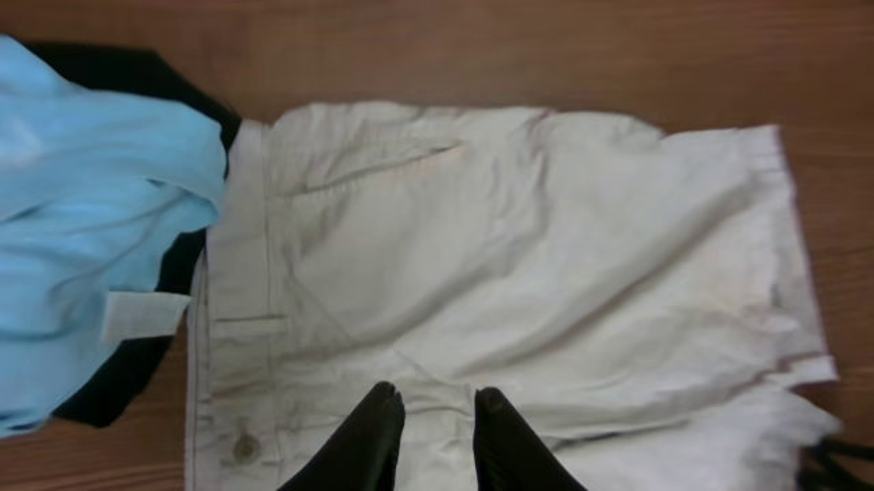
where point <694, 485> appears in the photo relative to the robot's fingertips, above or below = below
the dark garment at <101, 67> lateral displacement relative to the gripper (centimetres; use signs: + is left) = +18.5
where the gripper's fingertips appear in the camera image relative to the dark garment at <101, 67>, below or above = below
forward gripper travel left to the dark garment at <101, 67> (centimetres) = 18.9
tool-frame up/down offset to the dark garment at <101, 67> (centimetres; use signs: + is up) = +5.5
